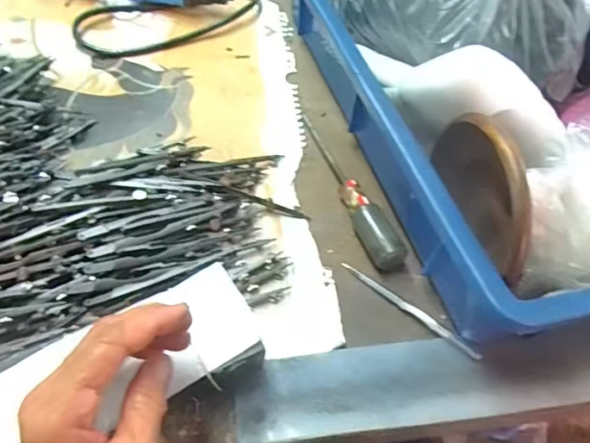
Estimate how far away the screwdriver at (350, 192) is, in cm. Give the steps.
Opposite edges: (301, 113), (403, 268)
True size across the view: about 15.0 cm
Size in the image = sqrt((403 - 301)^2 + (268 - 113)^2) = 186 px
Focal length: about 490 px
Depth = focal length * true size / size in the image = 490 * 15.0 / 186 = 39.5 cm
